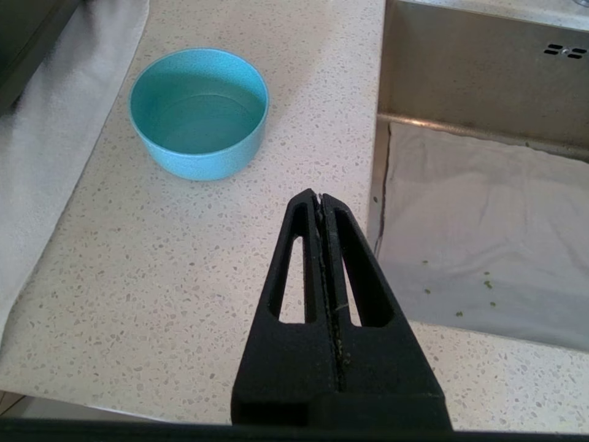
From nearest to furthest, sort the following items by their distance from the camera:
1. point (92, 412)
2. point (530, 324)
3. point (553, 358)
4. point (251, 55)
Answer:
point (92, 412) → point (553, 358) → point (251, 55) → point (530, 324)

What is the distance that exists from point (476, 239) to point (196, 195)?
400mm

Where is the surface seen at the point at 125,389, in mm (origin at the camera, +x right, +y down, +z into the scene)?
(-118, 117, 270)

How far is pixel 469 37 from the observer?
1.658 ft

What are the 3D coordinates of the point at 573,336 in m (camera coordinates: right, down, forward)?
(0.350, 0.145, 0.506)

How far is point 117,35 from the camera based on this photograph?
0.393m

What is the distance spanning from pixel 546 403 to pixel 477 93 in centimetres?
42.8

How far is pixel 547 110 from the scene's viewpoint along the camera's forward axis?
58.8 centimetres

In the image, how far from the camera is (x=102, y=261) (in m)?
0.305

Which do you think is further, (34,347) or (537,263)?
(537,263)

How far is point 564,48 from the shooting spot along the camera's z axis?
0.506 metres

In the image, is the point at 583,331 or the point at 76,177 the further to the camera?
the point at 583,331

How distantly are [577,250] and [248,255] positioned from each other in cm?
50.0

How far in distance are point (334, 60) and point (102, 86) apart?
23.1 cm

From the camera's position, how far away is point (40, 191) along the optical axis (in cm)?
31.8

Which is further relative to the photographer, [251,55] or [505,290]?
[505,290]

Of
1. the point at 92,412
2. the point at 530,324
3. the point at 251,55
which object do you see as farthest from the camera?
the point at 530,324

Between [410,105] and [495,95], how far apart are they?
116 mm

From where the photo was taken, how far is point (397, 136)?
615 millimetres

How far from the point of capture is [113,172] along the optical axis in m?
0.335

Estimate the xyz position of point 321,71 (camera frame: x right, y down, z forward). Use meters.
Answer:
(0.026, -0.151, 0.403)

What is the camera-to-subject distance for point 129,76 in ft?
1.246

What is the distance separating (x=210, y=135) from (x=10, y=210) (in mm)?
173
